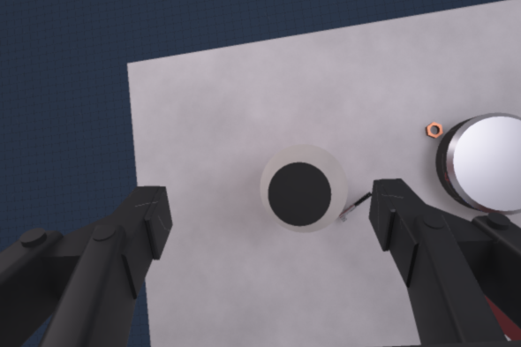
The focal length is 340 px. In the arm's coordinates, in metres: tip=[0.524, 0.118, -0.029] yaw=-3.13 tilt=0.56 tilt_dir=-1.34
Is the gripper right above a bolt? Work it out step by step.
Bolt: at (353, 207)
Where the gripper would land: (288, 189)
Offset right in the picture ≈ 0.047 m
Offset up in the picture ≈ -0.027 m
Picture right, in the arm's axes = (cos(yaw), sin(yaw)) = (cos(-3.13), sin(-3.13)) = (-1.000, -0.012)
Picture up, in the arm's axes = (-sin(yaw), cos(yaw)) = (0.012, -1.000)
Move = offset right × picture right + offset up × picture up = 0.047 × (-1.000, -0.012) + (-0.027) × (0.012, -1.000) = (-0.047, 0.026) m
New position = tip + move = (0.524, 0.118) + (-0.047, 0.026) = (0.477, 0.144) m
Length of the move = √((-0.047)² + 0.026²) = 0.054 m
Lined up (within 0.02 m)? 0.054 ≥ 0.02, so no
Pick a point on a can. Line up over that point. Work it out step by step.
Can: at (495, 163)
Where the gripper would land: (288, 189)
Offset right in the picture ≈ 0.160 m
Offset up in the picture ≈ 0.009 m
Picture right, in the arm's axes = (cos(yaw), sin(yaw)) = (cos(-3.13), sin(-3.13)) = (-1.000, -0.012)
Picture up, in the arm's axes = (-sin(yaw), cos(yaw)) = (0.012, -1.000)
Move = offset right × picture right + offset up × picture up = 0.160 × (-1.000, -0.012) + 0.009 × (0.012, -1.000) = (-0.160, -0.011) m
New position = tip + move = (0.524, 0.118) + (-0.160, -0.011) = (0.364, 0.107) m
Length of the move = √((-0.160)² + (-0.011)²) = 0.160 m
Lined up to begin with (within 0.02 m)? 0.160 ≥ 0.02, so no
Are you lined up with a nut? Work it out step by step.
Nut: at (438, 128)
Where the gripper would land: (288, 189)
Offset right in the picture ≈ 0.129 m
Offset up in the picture ≈ 0.044 m
Picture right, in the arm's axes = (cos(yaw), sin(yaw)) = (cos(-3.13), sin(-3.13)) = (-1.000, -0.012)
Picture up, in the arm's axes = (-sin(yaw), cos(yaw)) = (0.012, -1.000)
Move = offset right × picture right + offset up × picture up = 0.129 × (-1.000, -0.012) + 0.044 × (0.012, -1.000) = (-0.128, -0.046) m
New position = tip + move = (0.524, 0.118) + (-0.128, -0.046) = (0.396, 0.072) m
Length of the move = √((-0.128)² + (-0.046)²) = 0.136 m
Lined up (within 0.02 m)? 0.136 ≥ 0.02, so no
